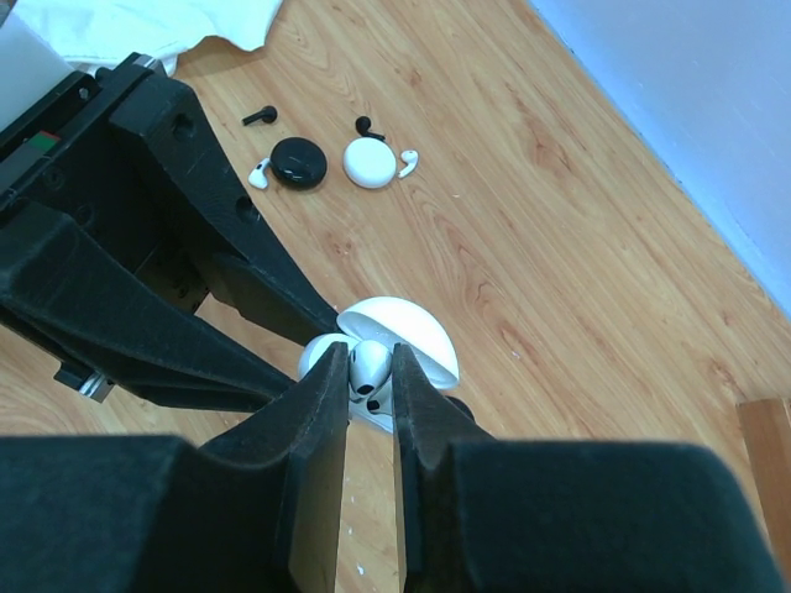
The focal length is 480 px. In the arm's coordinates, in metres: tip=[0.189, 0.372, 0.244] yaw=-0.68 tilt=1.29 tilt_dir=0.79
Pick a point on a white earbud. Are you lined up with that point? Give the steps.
White earbud: pixel (410, 157)
Spot straight below the gripper: (371, 356)
Offset right in the image ≈ 0.097 m
Offset up in the image ≈ 0.265 m
Image right, in the arm's axes = (cos(yaw), sin(yaw)) = (cos(-0.68), sin(-0.68)) = (0.778, -0.629)
Image up, in the arm's axes = (-sin(yaw), cos(yaw)) = (0.629, 0.778)
Move = offset right × image right + offset up × image up = 0.097 × (0.778, -0.629) + 0.265 × (0.629, 0.778) = (0.242, 0.145) m
New position = tip + move = (0.189, 0.372) + (0.242, 0.145) = (0.431, 0.517) m
Length of the move = √(0.242² + 0.145²) = 0.282 m
Lined up (within 0.02 m)? 0.282 ≥ 0.02, so no
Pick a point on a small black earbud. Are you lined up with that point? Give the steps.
Small black earbud: pixel (363, 122)
Spot straight below the gripper: (371, 356)
Offset right in the image ≈ 0.048 m
Offset up in the image ≈ 0.289 m
Image right, in the arm's axes = (cos(yaw), sin(yaw)) = (cos(-0.68), sin(-0.68)) = (0.778, -0.629)
Image up, in the arm's axes = (-sin(yaw), cos(yaw)) = (0.629, 0.778)
Move = offset right × image right + offset up × image up = 0.048 × (0.778, -0.629) + 0.289 × (0.629, 0.778) = (0.219, 0.195) m
New position = tip + move = (0.189, 0.372) + (0.219, 0.195) = (0.408, 0.567) m
Length of the move = √(0.219² + 0.195²) = 0.293 m
Lined up (within 0.02 m)? 0.293 ≥ 0.02, so no
